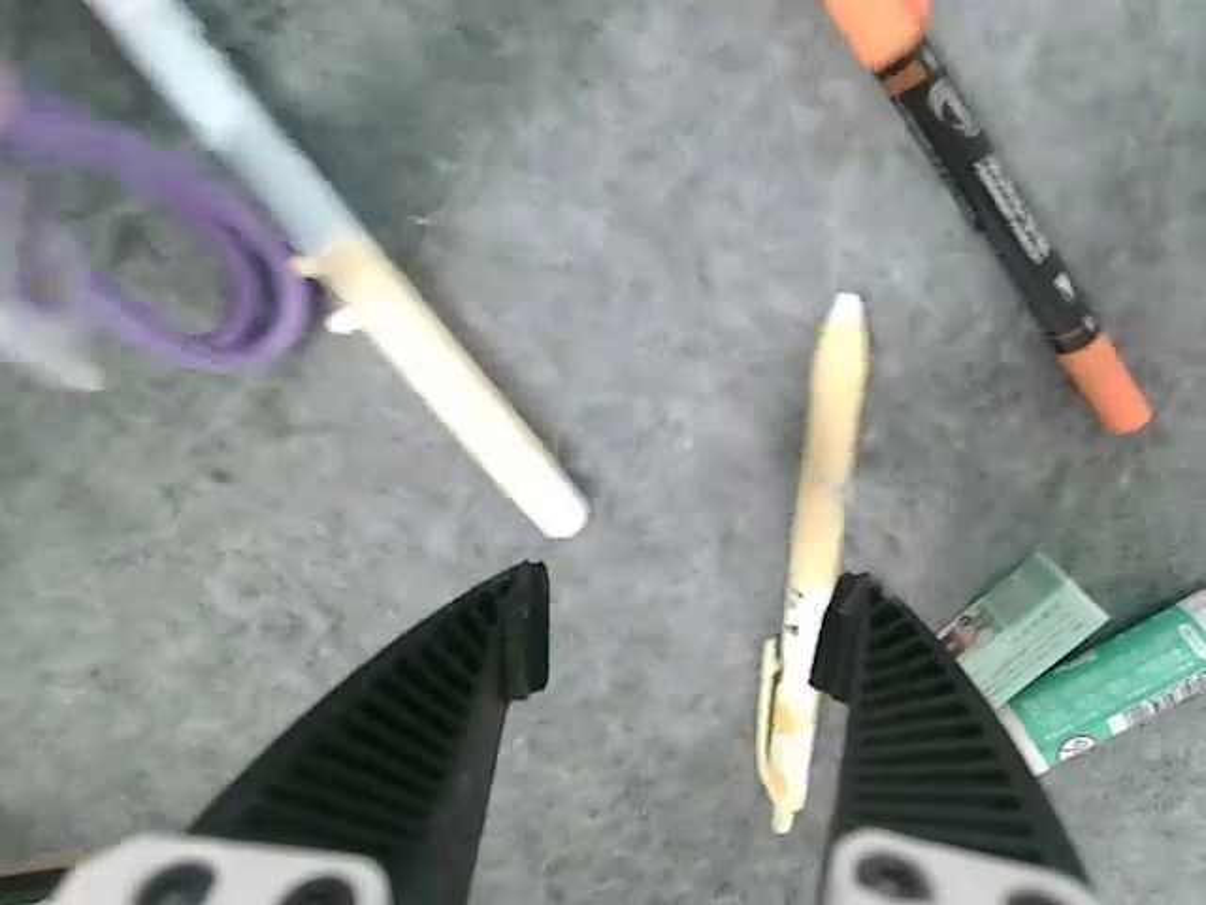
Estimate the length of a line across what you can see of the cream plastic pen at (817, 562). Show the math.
Actual size ≈ 1.3 cm
Edges: (788, 558), (842, 567)
Size in pixels = √((842 − 788)² + (567 − 558)²) = 55 px
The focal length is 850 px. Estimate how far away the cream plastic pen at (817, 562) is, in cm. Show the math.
Depth = focal length × actual size ÷ size in pixels = 850 × 1.3 ÷ 55 = 20.1 cm
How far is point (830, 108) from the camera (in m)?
0.18
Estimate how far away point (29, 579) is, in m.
0.20
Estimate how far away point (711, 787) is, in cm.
23.2
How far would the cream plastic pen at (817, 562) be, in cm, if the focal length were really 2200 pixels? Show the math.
Depth = focal length × actual size ÷ size in pixels = 2200 × 1.3 ÷ 55 = 52.0 cm
